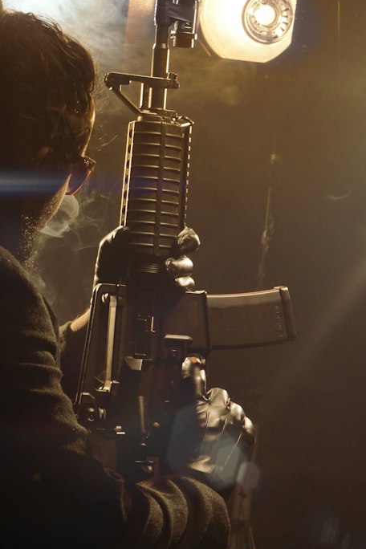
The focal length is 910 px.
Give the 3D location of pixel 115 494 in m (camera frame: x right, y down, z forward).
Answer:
(-0.08, 0.27, 1.10)

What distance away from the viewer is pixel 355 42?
9.86ft

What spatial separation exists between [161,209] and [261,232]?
980 mm

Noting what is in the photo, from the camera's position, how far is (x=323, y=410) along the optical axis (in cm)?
291

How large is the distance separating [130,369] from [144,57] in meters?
1.36

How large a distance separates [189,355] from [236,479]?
0.68 meters

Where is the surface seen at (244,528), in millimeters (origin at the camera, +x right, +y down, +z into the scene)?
(141, 582, 2055)

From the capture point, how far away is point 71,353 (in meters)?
2.02

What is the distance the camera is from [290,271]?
2.97m

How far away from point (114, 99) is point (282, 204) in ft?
2.08

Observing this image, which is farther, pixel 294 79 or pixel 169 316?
pixel 294 79

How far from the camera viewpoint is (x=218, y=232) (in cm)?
297

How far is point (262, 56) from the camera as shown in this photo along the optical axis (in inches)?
112

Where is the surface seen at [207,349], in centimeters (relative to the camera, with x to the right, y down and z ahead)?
(6, 18, 217)

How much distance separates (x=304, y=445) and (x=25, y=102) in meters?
1.87

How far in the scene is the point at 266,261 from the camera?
9.72ft

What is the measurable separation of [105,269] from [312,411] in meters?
1.16

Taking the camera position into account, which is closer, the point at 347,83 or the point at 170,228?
the point at 170,228

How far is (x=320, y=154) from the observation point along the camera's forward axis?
3.02 m

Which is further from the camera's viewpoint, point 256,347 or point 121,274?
point 256,347

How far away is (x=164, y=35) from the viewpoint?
216cm
